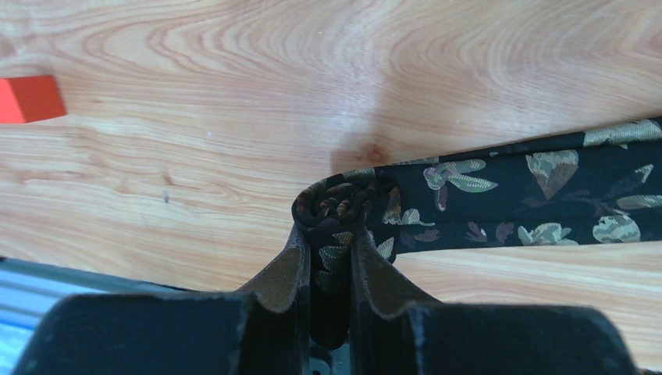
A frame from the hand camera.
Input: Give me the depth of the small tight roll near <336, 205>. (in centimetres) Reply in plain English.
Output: Looks like 13.9 cm.
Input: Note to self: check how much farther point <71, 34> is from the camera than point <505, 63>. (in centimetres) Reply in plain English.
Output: 3.9 cm more distance.
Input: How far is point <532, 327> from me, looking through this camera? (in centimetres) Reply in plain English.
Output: Close to 3.3 cm.
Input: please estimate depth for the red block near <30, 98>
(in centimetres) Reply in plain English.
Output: That's 18.9 cm.
